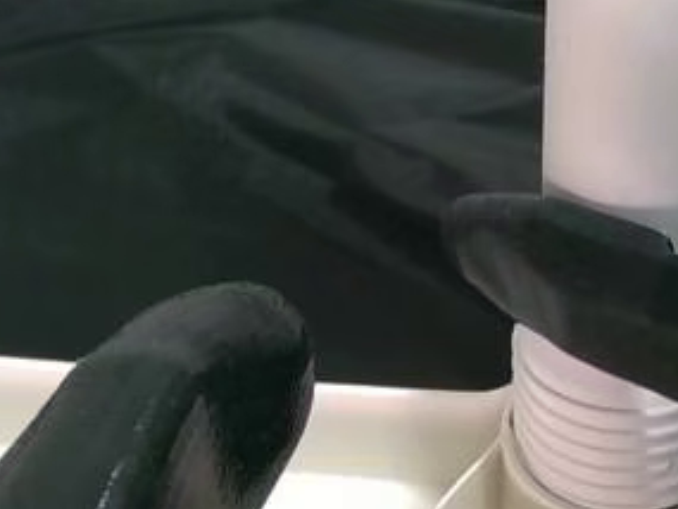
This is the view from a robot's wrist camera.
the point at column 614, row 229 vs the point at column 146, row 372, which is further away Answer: point at column 614, row 229
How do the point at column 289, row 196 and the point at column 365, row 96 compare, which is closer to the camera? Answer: point at column 289, row 196
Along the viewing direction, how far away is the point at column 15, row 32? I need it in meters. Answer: 0.449
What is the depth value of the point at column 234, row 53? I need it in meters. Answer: 0.415
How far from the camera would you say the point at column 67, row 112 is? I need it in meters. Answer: 0.381
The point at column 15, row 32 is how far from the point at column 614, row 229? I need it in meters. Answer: 0.374
